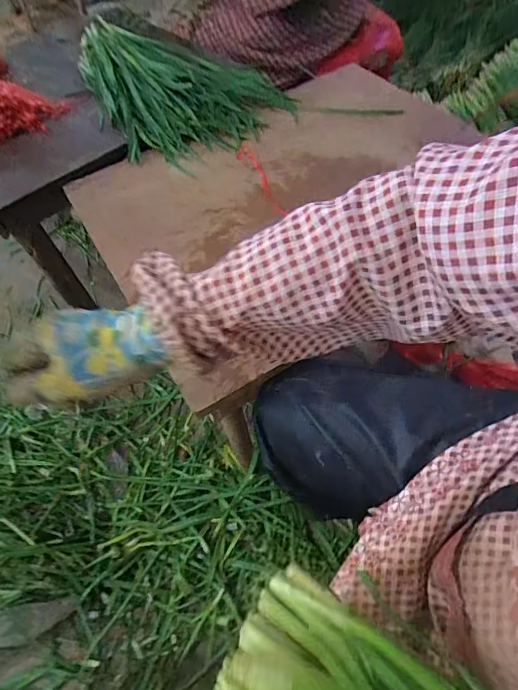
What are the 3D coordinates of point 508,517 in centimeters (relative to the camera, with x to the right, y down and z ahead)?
(17.4, 12.1, 29.5)

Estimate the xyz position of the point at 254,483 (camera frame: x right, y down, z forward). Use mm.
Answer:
(-8, 244, 740)

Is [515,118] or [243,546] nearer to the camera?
[243,546]

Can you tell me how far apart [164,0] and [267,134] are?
110.8 cm

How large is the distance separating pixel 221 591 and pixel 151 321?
0.547m

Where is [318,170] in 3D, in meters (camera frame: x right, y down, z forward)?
(0.088, -0.259, 0.626)

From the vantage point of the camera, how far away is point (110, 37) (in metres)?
0.762

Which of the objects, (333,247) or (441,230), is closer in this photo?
(441,230)

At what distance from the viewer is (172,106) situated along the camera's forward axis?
68.0 cm

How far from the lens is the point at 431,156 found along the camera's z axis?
240mm

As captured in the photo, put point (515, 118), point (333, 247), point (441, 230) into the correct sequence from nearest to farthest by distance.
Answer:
point (441, 230) < point (333, 247) < point (515, 118)

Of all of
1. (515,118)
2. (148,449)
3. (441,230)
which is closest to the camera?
(441,230)

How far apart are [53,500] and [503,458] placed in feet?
2.271

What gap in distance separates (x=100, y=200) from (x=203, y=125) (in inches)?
8.05

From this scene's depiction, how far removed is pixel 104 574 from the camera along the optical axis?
67.3 centimetres

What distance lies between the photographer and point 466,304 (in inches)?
9.13

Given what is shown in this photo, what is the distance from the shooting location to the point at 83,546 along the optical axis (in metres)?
0.693

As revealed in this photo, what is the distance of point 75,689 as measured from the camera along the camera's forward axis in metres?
0.624

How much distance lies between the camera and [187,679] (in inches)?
24.60

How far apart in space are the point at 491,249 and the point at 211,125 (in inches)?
23.02

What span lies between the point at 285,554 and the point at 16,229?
0.685m

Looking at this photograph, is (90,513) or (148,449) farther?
(148,449)

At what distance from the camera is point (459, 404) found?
16.07 inches
